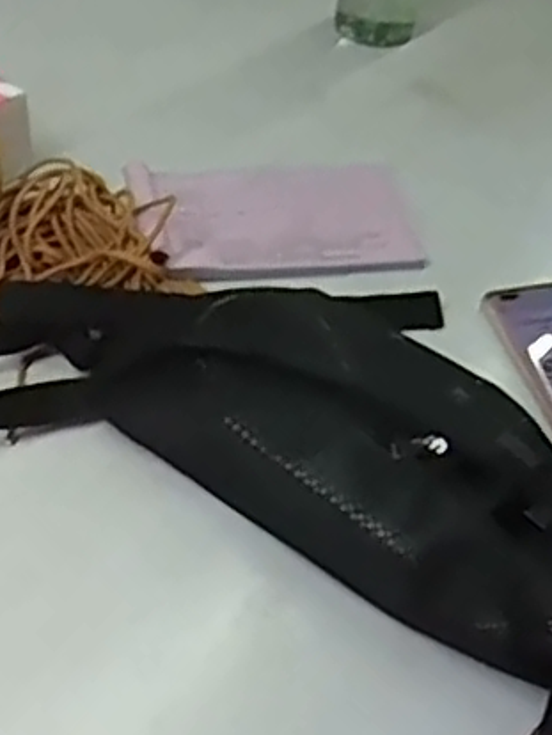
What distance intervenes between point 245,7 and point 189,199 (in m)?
0.306

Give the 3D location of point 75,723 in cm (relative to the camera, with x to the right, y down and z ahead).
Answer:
(-9.0, 15.9, 45.2)

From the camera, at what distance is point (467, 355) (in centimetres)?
64.5

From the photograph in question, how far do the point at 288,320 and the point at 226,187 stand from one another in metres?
0.167

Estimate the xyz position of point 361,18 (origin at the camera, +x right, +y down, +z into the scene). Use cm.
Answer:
(7.5, -31.2, 89.6)

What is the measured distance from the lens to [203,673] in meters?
0.476

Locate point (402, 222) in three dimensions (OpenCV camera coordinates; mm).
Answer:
(89, -104, 725)

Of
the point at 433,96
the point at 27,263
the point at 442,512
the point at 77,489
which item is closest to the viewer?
the point at 442,512

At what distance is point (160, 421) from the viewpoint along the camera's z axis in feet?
1.741

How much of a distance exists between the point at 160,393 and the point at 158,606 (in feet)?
0.357

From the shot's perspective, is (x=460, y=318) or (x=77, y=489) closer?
(x=77, y=489)

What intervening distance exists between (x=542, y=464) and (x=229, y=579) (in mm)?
174

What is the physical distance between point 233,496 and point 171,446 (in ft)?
0.138

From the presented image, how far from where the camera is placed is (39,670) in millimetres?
469

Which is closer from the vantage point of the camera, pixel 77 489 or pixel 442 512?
pixel 442 512

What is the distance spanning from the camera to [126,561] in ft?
1.683

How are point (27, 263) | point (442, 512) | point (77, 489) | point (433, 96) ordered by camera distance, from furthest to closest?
point (433, 96) > point (27, 263) > point (77, 489) > point (442, 512)

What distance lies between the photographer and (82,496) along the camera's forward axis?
20.87 inches

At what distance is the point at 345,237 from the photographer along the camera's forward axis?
69.4cm

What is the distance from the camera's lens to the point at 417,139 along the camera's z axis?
0.844 m

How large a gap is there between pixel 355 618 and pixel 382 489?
2.69 inches

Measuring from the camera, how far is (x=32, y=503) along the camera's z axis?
0.524 m

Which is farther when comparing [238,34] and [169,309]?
[238,34]
